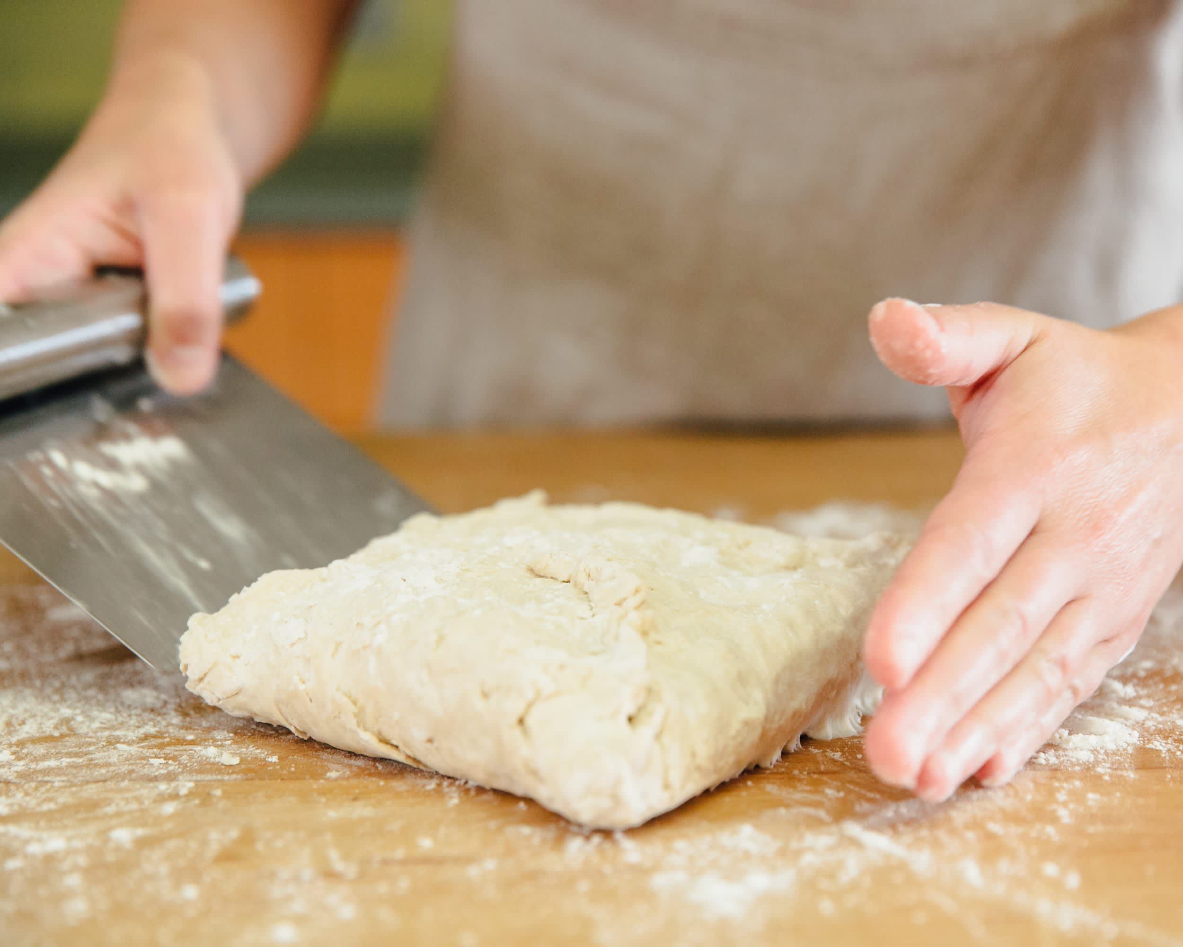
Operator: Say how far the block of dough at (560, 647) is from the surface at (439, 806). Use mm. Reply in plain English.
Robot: ~52 mm
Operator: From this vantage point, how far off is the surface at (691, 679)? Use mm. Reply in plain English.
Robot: I'd say 451 mm.
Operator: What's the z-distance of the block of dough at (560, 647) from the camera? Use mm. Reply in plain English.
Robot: Approximately 453 mm.
